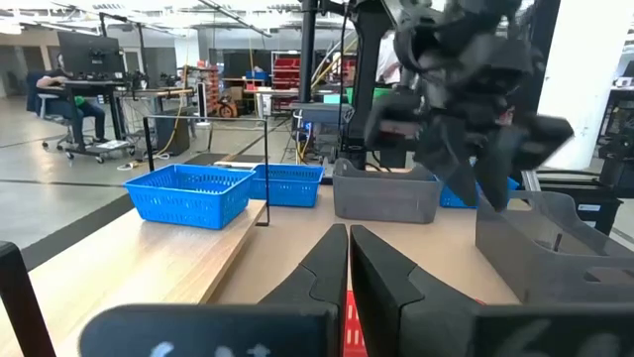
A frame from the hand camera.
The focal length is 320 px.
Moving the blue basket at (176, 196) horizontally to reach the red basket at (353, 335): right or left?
right
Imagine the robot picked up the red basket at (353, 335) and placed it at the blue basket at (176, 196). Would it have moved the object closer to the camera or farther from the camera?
farther
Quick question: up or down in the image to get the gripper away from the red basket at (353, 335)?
up
